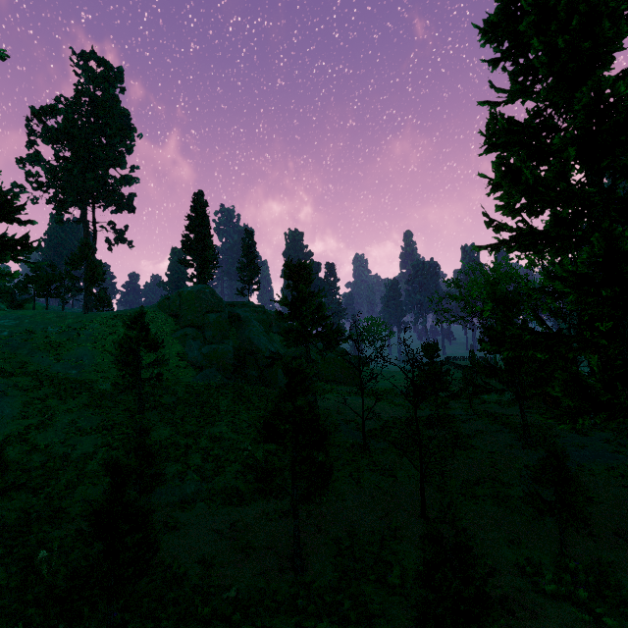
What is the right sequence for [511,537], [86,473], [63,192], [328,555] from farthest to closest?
[63,192] > [86,473] > [511,537] > [328,555]

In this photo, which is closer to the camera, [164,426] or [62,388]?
[164,426]

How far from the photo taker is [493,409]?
27.2 metres

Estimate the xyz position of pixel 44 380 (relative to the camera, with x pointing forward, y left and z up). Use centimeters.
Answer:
(2062, 1769, -435)

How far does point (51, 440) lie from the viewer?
1501 centimetres

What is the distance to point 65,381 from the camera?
69.2ft

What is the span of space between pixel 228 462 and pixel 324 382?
2259 centimetres

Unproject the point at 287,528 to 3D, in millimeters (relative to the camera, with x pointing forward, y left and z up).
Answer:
(11453, 984, -7820)

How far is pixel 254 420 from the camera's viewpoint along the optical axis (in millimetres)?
20094

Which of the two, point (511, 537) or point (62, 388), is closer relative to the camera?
point (511, 537)

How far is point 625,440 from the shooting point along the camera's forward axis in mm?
16891

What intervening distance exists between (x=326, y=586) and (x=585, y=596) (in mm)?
6893

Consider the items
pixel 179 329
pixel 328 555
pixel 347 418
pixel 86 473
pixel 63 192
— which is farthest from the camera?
pixel 63 192

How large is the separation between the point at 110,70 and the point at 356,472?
2722 inches

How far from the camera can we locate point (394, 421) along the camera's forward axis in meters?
24.3

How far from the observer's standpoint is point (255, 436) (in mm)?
9875

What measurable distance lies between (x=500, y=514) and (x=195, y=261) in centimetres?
5091

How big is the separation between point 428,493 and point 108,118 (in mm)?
65273

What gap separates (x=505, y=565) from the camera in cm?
981

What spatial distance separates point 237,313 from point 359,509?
98.3 ft

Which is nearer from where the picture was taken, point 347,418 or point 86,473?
point 86,473

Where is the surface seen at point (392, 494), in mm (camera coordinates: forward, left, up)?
(14266, -3544, -8180)

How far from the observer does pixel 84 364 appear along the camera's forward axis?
27234 mm
